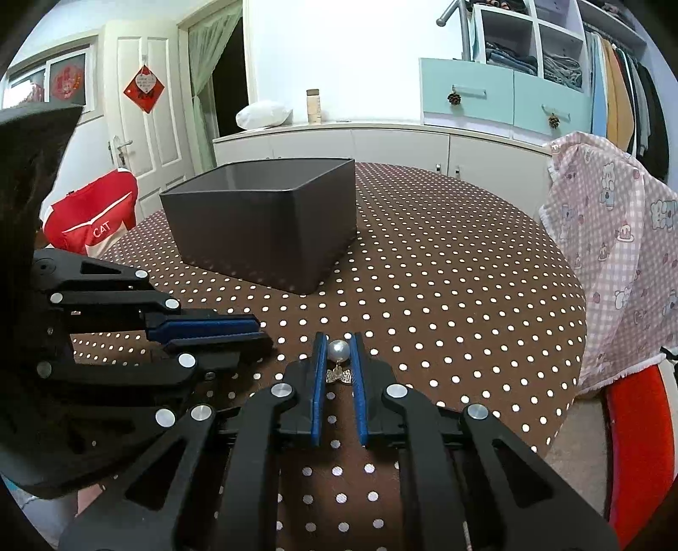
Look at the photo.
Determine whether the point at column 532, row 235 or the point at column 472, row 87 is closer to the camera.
The point at column 532, row 235.
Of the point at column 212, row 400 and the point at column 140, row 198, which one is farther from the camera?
The point at column 140, row 198.
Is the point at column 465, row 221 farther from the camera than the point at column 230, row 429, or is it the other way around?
The point at column 465, row 221.
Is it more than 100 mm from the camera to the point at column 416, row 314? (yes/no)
Yes.
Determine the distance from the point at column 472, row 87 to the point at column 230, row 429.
1111 mm.
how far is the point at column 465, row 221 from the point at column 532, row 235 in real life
76 mm.
